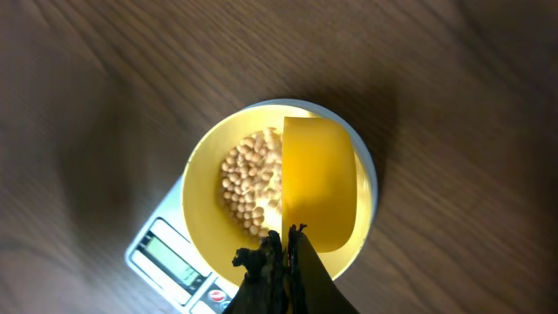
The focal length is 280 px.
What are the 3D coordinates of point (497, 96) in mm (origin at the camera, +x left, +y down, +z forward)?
(-188, -50, 238)

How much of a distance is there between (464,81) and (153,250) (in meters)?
0.309

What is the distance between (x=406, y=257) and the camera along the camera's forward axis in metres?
0.248

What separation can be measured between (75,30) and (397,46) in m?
0.303

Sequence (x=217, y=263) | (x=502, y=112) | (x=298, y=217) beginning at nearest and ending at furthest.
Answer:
(x=298, y=217) → (x=217, y=263) → (x=502, y=112)

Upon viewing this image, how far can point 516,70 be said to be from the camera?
23.6 centimetres

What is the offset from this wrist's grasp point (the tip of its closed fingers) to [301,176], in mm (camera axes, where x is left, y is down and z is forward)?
(-10, -26, 19)

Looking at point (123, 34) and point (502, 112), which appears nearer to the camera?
point (502, 112)

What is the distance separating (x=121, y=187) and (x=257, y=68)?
172 mm

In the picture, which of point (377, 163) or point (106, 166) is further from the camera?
point (106, 166)

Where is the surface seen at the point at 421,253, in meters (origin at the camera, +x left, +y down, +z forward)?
(-0.128, 0.086, 0.247)

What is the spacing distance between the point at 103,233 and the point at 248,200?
0.548 ft

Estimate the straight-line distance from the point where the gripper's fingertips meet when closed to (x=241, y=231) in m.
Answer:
0.123

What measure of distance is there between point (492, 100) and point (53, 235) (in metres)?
0.428

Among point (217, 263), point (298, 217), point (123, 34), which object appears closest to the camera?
point (298, 217)

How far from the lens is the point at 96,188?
27.4 centimetres

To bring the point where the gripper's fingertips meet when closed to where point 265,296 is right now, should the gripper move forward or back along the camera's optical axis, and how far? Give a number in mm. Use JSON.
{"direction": "back", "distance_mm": 31}

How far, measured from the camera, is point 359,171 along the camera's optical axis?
16.7cm

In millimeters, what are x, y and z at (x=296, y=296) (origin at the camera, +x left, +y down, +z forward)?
(-4, 31, 62)

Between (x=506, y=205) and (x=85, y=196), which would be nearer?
(x=506, y=205)

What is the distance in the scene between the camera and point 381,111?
0.810ft

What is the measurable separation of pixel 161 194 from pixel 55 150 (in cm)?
11.8

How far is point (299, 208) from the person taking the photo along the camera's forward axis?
0.112 metres

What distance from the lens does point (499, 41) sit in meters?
0.237

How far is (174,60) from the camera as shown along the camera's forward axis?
0.864 feet

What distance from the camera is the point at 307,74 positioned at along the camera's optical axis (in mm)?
252

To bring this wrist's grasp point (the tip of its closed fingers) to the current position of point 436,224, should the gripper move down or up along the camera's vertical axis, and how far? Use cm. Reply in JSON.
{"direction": "down", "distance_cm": 2.5}
